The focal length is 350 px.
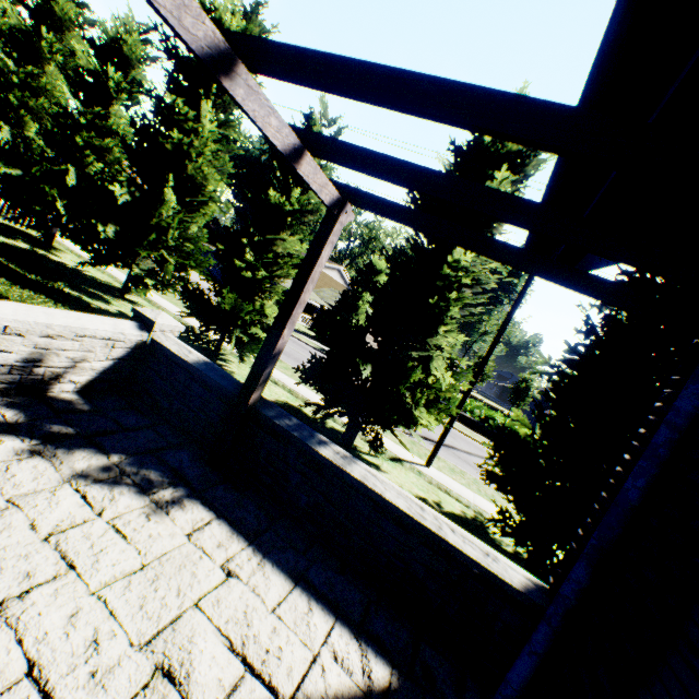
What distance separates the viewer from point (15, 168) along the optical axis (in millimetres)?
13875

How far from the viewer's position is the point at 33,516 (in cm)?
227

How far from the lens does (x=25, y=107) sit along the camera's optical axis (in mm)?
16547

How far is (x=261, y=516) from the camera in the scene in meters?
3.33

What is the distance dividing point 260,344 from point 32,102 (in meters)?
18.1

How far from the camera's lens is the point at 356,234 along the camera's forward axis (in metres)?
68.9

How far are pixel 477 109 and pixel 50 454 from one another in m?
3.72

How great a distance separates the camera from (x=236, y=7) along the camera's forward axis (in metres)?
12.4

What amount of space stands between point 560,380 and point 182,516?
8705mm

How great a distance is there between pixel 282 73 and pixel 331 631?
3.54 metres

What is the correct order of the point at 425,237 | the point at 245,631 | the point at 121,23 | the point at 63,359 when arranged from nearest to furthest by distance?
the point at 245,631
the point at 63,359
the point at 425,237
the point at 121,23

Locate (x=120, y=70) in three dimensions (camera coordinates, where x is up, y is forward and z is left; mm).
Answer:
(11964, 14984, 9810)

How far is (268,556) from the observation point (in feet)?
9.50

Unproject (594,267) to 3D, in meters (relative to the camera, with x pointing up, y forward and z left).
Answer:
(0.70, 2.96, -2.08)

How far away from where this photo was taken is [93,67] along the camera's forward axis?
1387 cm

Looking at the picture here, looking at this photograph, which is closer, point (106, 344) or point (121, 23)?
point (106, 344)

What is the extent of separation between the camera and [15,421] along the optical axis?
9.74ft

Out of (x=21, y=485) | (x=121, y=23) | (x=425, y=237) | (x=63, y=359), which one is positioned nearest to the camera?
(x=21, y=485)

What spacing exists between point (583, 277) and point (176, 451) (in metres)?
4.06

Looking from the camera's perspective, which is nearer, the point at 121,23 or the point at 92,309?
the point at 92,309

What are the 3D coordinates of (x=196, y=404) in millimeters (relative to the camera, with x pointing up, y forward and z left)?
(-623, 3949, 1734)

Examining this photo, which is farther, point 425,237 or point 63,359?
point 425,237

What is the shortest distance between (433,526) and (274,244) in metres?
10.7
